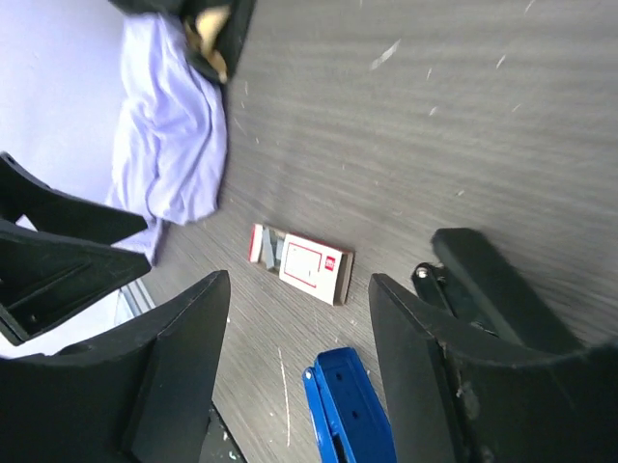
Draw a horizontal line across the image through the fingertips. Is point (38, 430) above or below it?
below
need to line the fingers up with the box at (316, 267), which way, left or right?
right
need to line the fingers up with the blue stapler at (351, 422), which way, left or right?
right
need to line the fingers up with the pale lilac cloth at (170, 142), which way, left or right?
left
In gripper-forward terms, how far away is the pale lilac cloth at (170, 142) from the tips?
11.3 inches
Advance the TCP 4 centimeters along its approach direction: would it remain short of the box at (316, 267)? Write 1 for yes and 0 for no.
1
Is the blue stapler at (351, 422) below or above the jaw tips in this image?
below
